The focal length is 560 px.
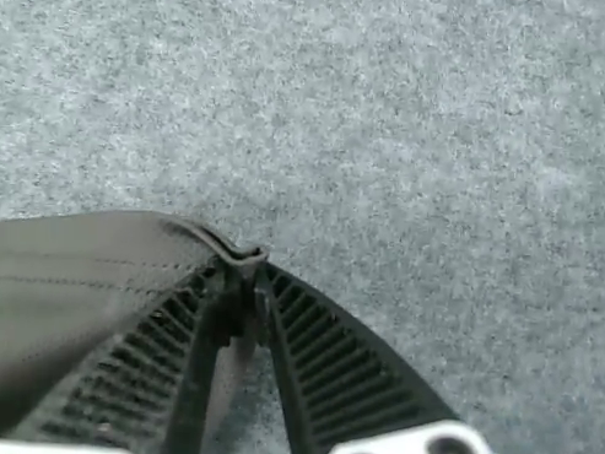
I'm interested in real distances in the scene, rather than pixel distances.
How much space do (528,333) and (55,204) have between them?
155mm

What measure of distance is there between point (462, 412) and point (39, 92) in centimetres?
17.4

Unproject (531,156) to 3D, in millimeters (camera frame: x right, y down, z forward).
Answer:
(71, -22, 176)

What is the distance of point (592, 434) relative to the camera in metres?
0.16

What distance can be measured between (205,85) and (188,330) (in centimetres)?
10.6

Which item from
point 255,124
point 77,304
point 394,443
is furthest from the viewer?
point 255,124

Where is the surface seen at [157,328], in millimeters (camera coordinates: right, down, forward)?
(-27, 19, 106)

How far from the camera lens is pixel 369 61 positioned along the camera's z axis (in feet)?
0.61

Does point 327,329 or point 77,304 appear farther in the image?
point 77,304

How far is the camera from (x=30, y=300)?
148mm

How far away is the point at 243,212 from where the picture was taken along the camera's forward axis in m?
0.18

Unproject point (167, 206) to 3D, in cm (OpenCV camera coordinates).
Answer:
(-4.5, -0.7, 18.3)

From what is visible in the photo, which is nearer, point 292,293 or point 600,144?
point 292,293

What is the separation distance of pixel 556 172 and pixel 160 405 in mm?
139

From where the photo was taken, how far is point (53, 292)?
5.82 inches

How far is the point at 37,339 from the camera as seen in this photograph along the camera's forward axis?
0.479ft

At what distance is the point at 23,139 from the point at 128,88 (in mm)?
40

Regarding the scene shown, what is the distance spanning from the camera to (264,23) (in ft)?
0.63

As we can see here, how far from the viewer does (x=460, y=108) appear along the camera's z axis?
0.18 meters

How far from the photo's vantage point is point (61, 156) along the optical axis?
0.620 feet

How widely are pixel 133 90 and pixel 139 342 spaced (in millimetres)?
117

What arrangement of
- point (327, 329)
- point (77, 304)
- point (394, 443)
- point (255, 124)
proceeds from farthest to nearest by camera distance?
point (255, 124) > point (77, 304) > point (327, 329) > point (394, 443)

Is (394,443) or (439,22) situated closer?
(394,443)
